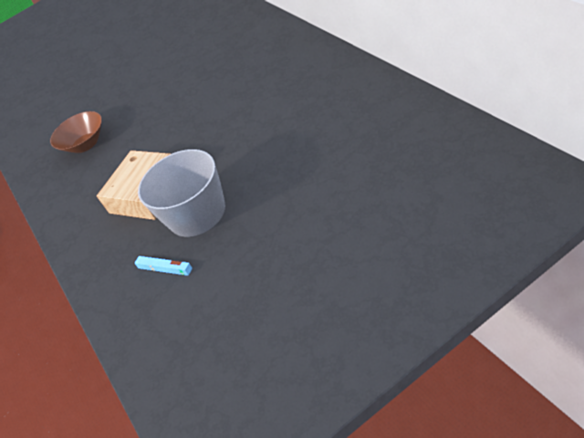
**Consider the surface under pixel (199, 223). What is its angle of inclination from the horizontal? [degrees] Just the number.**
78

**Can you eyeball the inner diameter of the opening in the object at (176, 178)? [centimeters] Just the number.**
13.4

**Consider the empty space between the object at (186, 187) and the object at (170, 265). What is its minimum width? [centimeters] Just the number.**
5.8

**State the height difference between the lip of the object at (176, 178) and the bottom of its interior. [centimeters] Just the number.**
8.8

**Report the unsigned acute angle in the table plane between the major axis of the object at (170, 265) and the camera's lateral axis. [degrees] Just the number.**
21

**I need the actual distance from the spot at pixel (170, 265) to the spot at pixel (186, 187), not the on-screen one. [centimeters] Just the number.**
17.7

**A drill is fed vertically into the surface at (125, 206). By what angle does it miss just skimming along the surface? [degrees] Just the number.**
0

